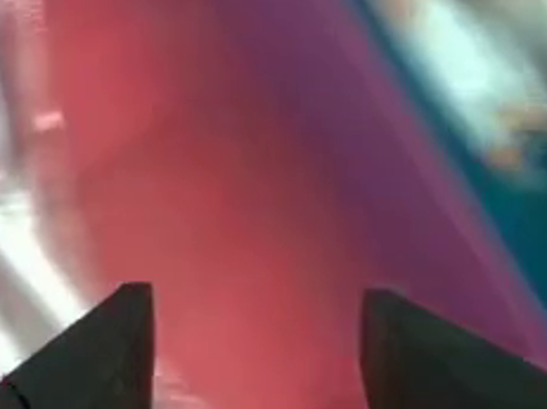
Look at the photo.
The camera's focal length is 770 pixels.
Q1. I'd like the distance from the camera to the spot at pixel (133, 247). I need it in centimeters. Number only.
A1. 21.2

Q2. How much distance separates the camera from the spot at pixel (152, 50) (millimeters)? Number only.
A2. 232

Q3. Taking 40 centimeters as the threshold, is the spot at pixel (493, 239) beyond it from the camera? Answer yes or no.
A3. No.

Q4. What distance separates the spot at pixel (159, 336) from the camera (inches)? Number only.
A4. 8.3

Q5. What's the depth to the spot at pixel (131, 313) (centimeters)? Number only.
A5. 9.5

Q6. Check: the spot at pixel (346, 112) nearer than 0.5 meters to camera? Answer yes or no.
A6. Yes.

